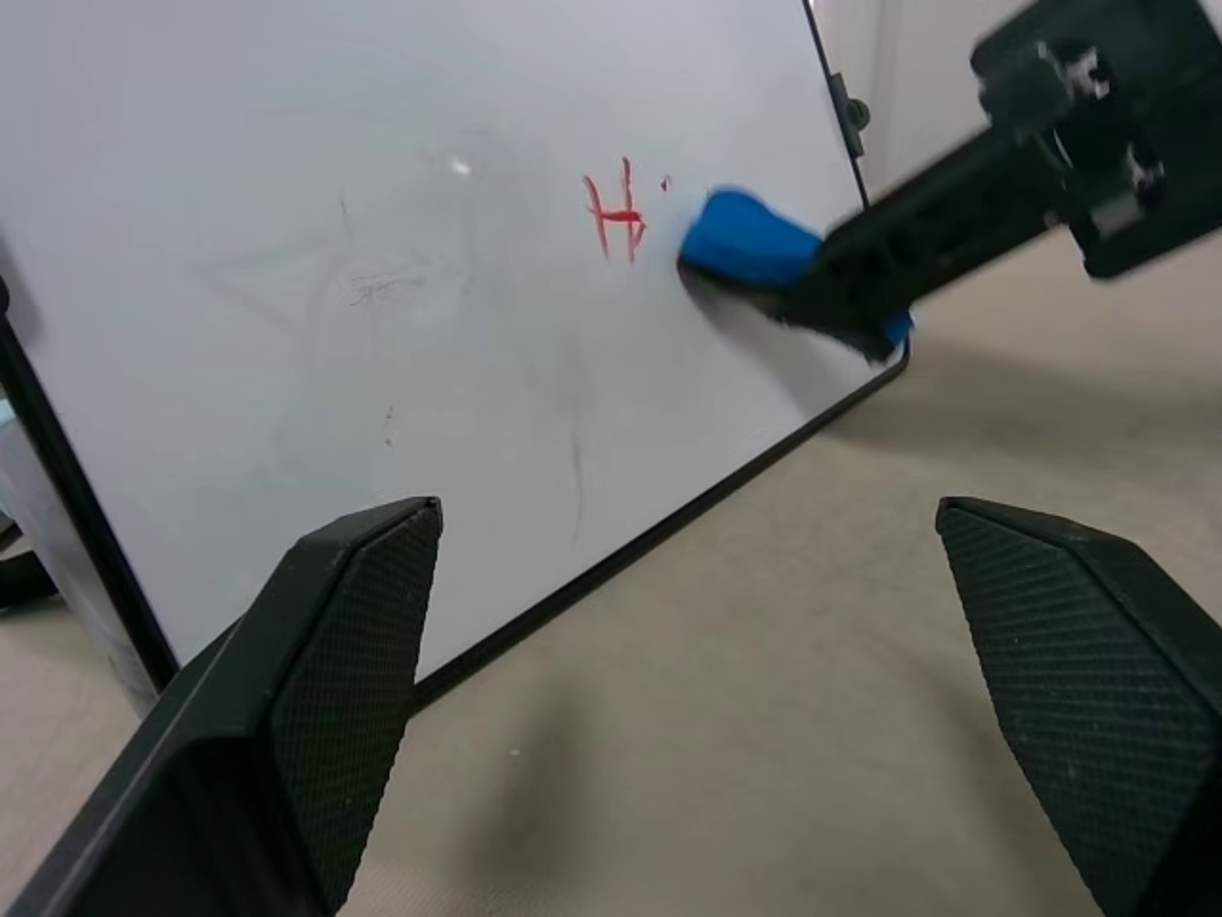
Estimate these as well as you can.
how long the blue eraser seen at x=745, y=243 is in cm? About 3 cm
